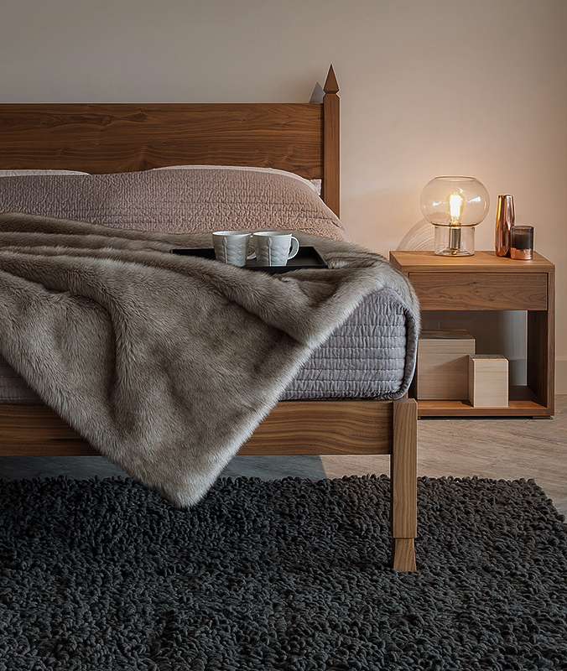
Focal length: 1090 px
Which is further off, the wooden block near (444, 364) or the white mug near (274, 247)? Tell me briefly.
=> The wooden block is more distant.
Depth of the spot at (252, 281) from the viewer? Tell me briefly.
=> That's 2.50 meters.
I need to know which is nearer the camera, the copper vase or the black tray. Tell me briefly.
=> That would be the black tray.
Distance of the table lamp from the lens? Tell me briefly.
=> Looks like 3.75 meters.
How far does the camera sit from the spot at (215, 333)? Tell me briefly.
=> Its depth is about 2.52 meters.
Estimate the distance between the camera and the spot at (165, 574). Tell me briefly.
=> The camera is 2.59 meters from the spot at (165, 574).
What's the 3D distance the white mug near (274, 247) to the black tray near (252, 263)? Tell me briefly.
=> It's about 0.10 meters.
